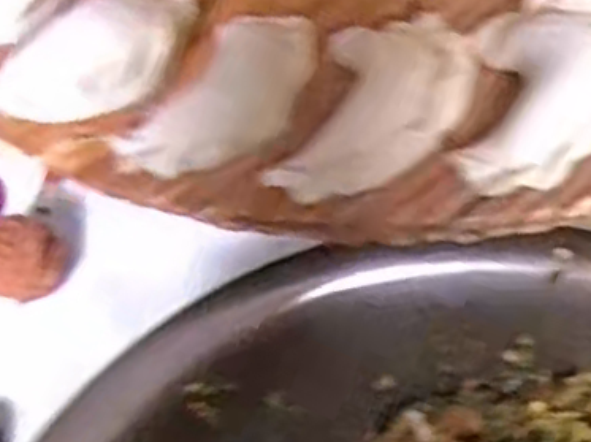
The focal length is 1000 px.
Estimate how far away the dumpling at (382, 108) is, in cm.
26.0
